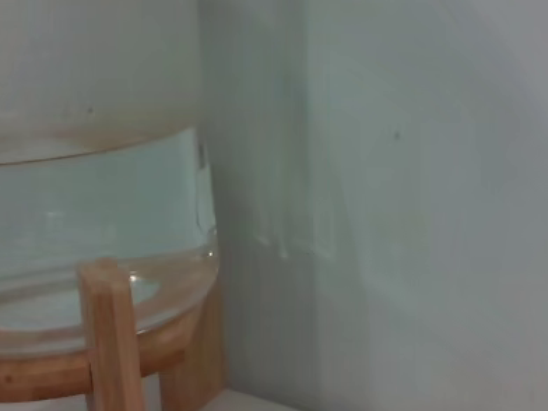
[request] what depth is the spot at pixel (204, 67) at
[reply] 47.4 centimetres
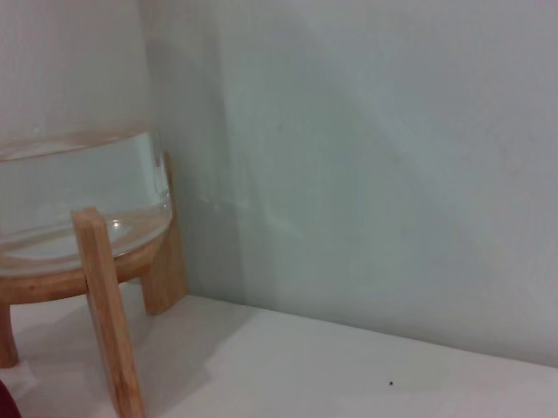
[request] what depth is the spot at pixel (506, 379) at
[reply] 38.3 centimetres
